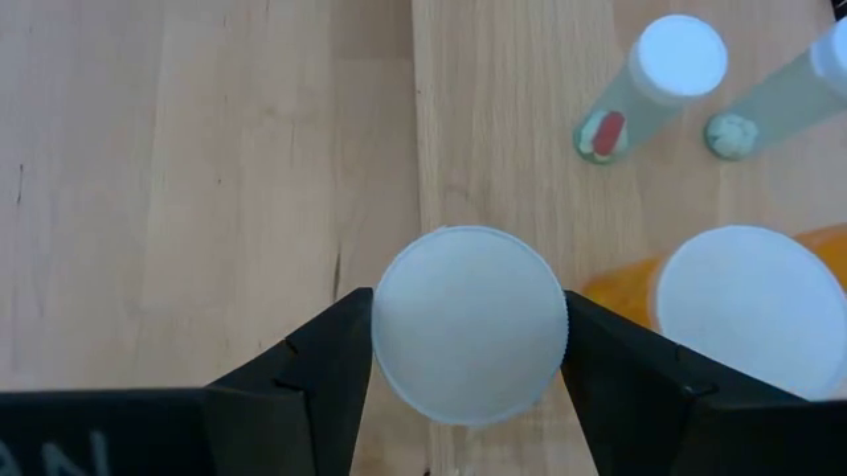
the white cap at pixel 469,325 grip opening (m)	0.044
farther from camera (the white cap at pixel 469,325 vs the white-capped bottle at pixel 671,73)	white-capped bottle
